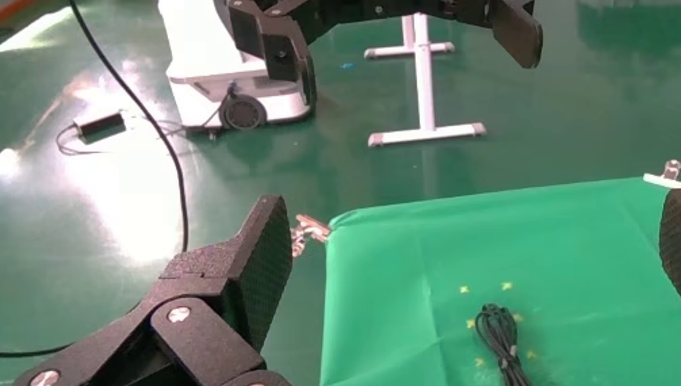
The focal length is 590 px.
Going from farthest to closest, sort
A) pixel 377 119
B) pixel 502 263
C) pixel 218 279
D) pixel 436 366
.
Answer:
pixel 377 119 > pixel 502 263 > pixel 436 366 > pixel 218 279

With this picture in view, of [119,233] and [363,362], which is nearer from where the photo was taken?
[363,362]

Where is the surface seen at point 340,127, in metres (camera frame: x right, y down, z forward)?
(0.007, -0.228, 2.090)

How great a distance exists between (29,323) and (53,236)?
35.2 cm

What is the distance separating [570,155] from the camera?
5.726ft

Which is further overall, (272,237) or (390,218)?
(390,218)

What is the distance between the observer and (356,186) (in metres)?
1.776

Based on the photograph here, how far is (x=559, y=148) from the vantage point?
1.783 meters

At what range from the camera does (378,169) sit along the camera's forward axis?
1833 mm

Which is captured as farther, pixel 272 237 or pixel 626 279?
pixel 626 279

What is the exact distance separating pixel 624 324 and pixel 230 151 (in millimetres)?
1542

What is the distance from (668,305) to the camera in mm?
720

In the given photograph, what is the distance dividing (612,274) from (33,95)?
254.6 cm

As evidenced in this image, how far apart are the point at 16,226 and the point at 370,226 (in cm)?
132.3

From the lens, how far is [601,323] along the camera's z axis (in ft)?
2.345

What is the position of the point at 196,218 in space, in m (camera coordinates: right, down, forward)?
(-0.389, 0.071, 1.733)

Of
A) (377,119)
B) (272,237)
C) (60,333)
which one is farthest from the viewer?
(377,119)

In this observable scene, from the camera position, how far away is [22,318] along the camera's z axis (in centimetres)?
151.6

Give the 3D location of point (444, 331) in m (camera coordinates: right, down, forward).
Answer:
(0.134, 0.176, 0.746)

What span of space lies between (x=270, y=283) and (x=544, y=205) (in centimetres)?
86.9

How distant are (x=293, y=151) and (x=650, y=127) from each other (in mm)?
1184

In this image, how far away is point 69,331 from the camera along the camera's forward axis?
4.794 ft

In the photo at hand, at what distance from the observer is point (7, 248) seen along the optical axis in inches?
69.76
